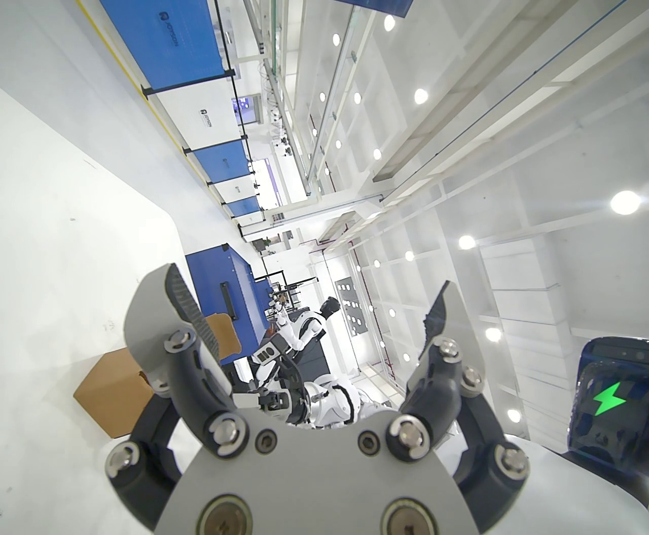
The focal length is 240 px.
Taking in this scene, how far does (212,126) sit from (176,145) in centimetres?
62.3

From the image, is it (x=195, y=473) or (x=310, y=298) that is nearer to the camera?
(x=195, y=473)

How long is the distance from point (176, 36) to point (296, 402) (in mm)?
3485

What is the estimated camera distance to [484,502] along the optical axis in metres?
0.055

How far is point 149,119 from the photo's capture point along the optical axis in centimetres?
273.9

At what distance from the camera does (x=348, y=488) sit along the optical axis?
0.166 feet

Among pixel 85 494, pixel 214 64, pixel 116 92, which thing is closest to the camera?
pixel 85 494

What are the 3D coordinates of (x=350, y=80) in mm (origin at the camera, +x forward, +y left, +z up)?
(4432, -642, 3654)

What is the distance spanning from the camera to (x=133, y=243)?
49.0 centimetres

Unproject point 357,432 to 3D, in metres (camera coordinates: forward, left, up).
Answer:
(0.060, -0.010, -0.040)

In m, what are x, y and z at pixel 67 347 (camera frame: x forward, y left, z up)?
(0.266, 0.294, -0.087)

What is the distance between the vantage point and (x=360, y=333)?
7156mm

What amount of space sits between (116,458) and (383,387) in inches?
310.88

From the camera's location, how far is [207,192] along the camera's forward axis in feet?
15.958

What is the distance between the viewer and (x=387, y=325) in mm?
7108

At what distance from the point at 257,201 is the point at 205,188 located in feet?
4.499

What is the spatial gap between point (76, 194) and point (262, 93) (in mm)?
6678

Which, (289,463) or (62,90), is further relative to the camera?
(62,90)

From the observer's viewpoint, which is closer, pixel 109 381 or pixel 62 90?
pixel 109 381

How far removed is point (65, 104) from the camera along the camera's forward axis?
50.94 inches

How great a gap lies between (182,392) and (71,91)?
233.3 cm

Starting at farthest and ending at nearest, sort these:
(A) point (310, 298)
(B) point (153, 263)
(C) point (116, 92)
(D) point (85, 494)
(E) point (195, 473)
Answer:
(A) point (310, 298), (C) point (116, 92), (B) point (153, 263), (D) point (85, 494), (E) point (195, 473)

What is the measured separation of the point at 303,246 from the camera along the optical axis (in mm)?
6889
